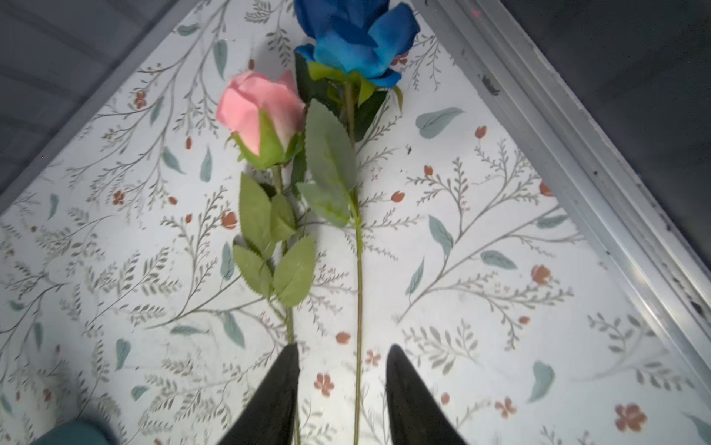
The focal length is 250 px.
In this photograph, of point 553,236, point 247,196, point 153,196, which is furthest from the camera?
point 153,196

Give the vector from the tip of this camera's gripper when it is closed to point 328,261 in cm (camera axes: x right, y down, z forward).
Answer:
(-1.3, -1.9, 10.2)

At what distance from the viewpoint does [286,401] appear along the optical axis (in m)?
0.076

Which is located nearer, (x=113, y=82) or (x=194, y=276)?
(x=194, y=276)

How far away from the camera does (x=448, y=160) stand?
17.6cm

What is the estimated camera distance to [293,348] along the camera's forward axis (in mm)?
91

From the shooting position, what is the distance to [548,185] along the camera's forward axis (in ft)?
0.534

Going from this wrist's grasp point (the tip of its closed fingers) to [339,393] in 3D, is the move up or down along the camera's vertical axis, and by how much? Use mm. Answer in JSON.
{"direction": "down", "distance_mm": 77}

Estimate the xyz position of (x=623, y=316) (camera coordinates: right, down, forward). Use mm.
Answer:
(173, 56, 154)

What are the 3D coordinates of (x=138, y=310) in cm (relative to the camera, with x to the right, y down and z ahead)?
(-19.8, 8.3, 24.0)

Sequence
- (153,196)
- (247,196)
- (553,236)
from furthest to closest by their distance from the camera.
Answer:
1. (153,196)
2. (247,196)
3. (553,236)

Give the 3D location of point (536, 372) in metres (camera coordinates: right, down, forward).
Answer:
(0.127, 0.095, 0.164)

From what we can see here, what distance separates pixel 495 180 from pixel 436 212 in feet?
0.142

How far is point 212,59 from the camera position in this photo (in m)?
0.221

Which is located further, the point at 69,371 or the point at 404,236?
the point at 69,371

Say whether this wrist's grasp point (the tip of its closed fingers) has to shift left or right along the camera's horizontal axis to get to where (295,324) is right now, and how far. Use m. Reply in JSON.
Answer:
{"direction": "left", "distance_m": 0.041}

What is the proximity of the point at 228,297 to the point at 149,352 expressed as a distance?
103mm

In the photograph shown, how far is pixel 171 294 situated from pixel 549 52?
0.358 metres

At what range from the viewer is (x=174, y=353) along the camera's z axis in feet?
0.754

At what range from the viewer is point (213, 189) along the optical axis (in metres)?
0.221

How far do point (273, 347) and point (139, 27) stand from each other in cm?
30.1

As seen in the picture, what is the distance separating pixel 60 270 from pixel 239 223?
0.219 m

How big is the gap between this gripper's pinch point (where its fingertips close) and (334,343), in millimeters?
109

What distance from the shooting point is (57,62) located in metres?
0.223

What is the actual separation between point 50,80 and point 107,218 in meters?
0.126

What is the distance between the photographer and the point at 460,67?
0.174 meters
